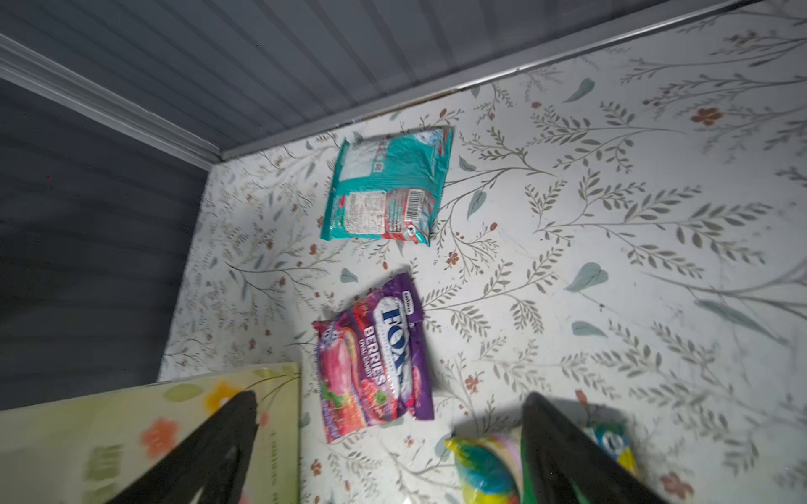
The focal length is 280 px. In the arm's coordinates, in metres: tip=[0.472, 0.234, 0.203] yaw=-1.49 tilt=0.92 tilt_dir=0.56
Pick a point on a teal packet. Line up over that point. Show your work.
Teal packet: at (389, 187)
Going straight down, the gripper lands at: (499, 367)
Gap right in the image ≈ -0.094 m
Gap up in the image ≈ 0.180 m
Image right, in the arm's axes = (cos(yaw), sin(yaw)) = (cos(-1.49), sin(-1.49)) = (0.081, -0.997)
Image up, in the arm's axes = (-sin(yaw), cos(yaw)) = (0.997, 0.081)
Move = gap right × image right + gap up × image up = -0.094 × (0.081, -0.997) + 0.180 × (0.997, 0.081) = (0.172, 0.108) m
Target = tip + move = (0.472, 0.234) + (0.172, 0.108) = (0.644, 0.342) m
Length of the move = √(0.172² + 0.108²) = 0.203 m
Lined up before the move (within 0.02 m)? 0.203 ≥ 0.02, so no
